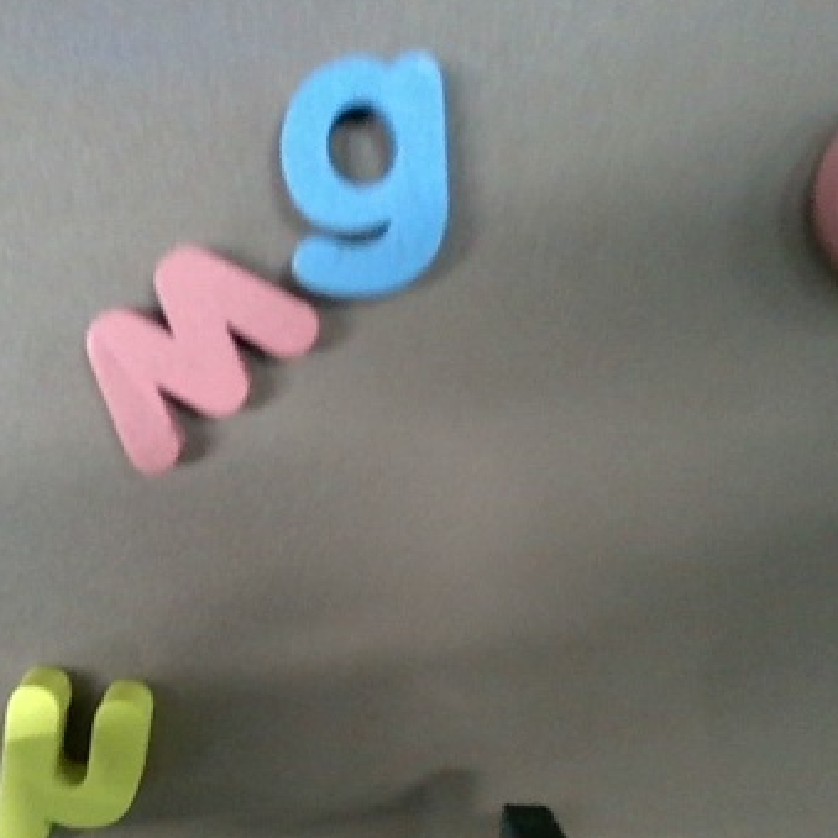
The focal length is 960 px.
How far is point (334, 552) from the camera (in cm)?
15.8
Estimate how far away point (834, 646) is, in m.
0.16
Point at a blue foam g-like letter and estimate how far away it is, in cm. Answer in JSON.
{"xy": [384, 223], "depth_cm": 14.0}
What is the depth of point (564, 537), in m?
0.16
